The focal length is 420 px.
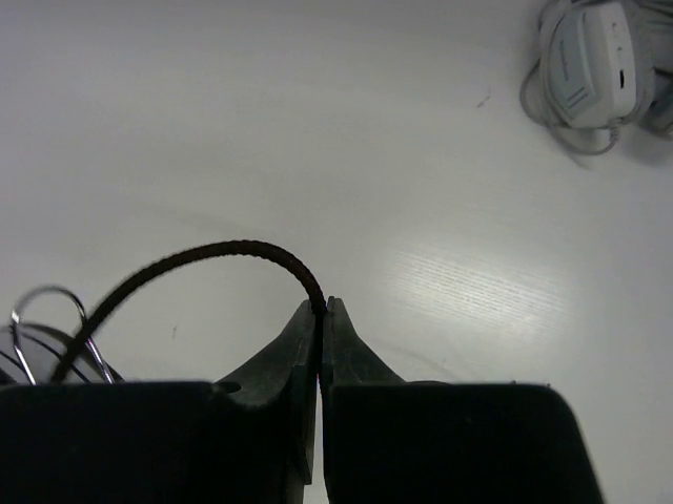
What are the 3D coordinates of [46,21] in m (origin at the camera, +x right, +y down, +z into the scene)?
(-0.358, -0.287, 0.504)

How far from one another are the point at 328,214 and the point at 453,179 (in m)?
0.128

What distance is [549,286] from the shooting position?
1.227 ft

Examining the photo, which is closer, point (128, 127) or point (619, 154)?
point (619, 154)

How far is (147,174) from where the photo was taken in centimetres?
43.4

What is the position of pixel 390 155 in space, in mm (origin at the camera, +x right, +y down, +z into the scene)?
(53, -101, 421)

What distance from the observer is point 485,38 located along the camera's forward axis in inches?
17.86

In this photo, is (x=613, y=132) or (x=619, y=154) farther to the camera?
(x=619, y=154)

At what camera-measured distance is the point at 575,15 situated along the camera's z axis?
0.363 meters

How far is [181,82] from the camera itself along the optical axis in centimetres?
46.5

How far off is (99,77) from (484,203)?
1.481ft

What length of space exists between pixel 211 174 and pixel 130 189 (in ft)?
0.285

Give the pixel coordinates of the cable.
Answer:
[200,255]

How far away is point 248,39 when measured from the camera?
1.561ft

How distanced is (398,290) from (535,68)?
28.4 cm

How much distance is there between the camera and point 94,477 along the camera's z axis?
0.029 meters

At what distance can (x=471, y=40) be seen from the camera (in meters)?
0.454

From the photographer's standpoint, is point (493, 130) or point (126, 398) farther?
point (493, 130)
